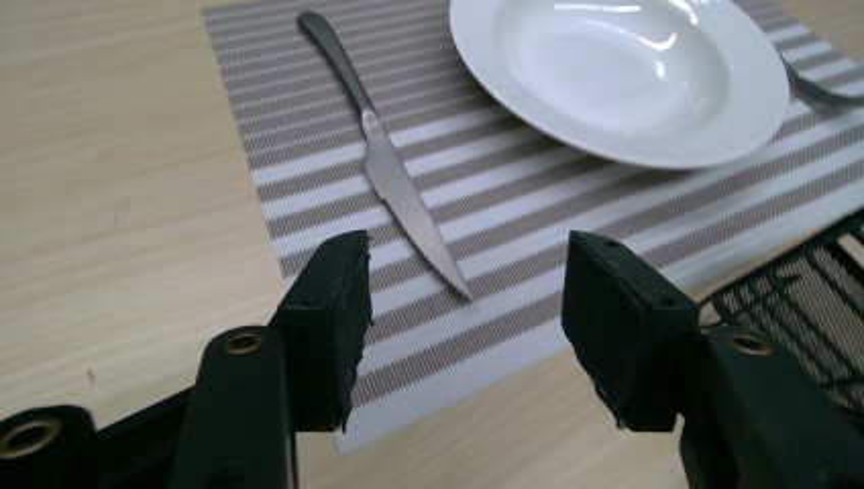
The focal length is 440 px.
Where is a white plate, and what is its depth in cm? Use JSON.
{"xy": [622, 78], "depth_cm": 29.7}
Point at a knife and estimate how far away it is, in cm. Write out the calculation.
Pixel: (388, 174)
Edges: (362, 169), (397, 151)
Span in the image = sqrt((397 - 362)^2 + (169 - 151)^2) = 39 px
Real span: about 2.2 cm
Distance = focal length * real span / span in the image = 440 * 2.2 / 39 = 24.8 cm
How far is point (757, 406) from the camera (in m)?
0.056
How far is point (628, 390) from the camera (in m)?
0.075
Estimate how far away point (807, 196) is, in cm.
27.1
